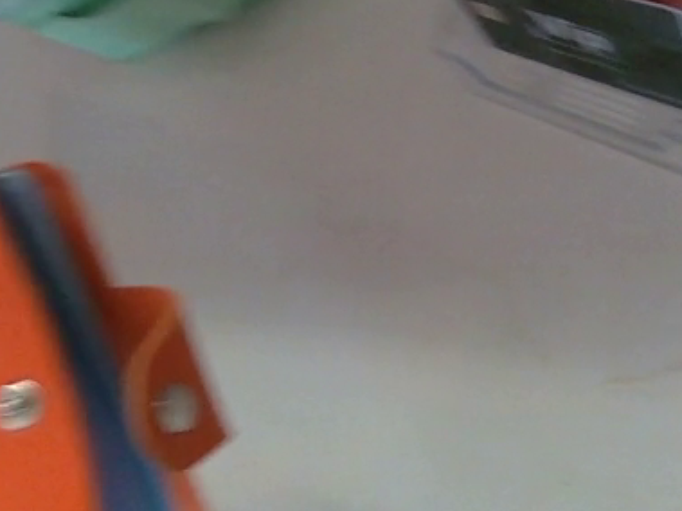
Operator: Judging from the image, how far is the surface at 89,150 from the surface at 243,322 (cm)? Round it. Don't use digits.
Robot: twenty centimetres
Operator: How far away does the surface at 349,166 sit from the point where this was shot (cm)? Round it. Don't use digits.
Robot: thirty-one centimetres
Operator: Of the surface at 191,384 and the surface at 384,170, which sits deeper in the scene?
Robot: the surface at 384,170
Operator: Say the depth of the surface at 323,33. I need it in cm. Round it. Don't use digits.
Robot: thirty-three centimetres
Operator: When you look at this photo, can you tell me which of the two, the surface at 89,150 or the surface at 215,504, is positioned farther away from the camera that took it?
Robot: the surface at 89,150
